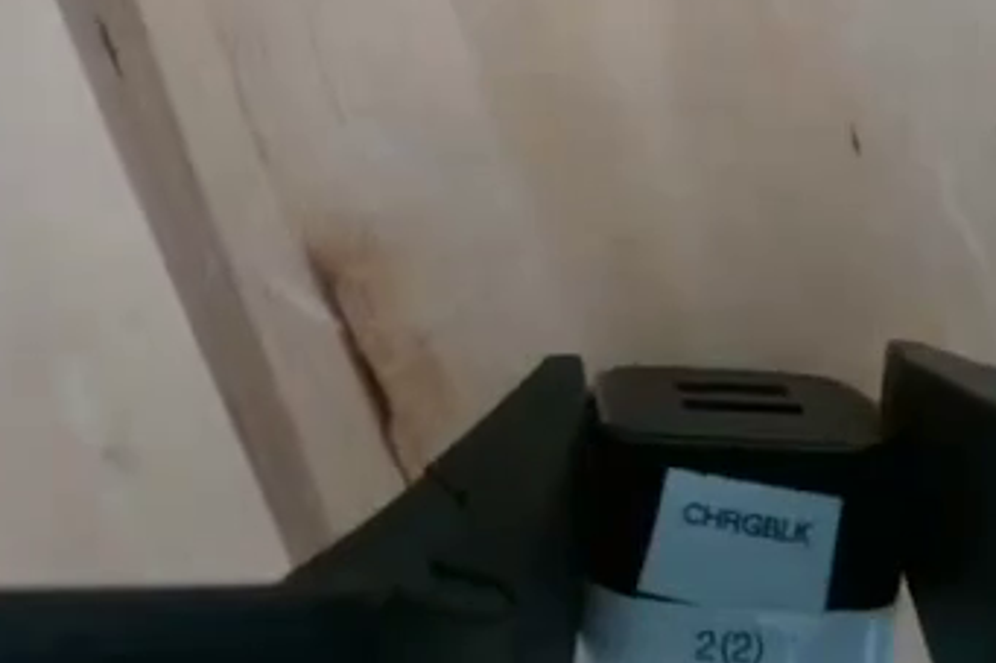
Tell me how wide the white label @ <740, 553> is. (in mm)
11 mm
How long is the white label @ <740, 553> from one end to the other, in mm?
16 mm
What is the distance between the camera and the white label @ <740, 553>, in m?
0.082 m
